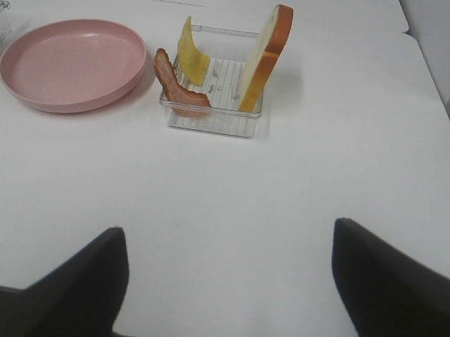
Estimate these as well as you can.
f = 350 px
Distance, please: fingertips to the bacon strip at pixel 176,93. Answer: 36.6 centimeters
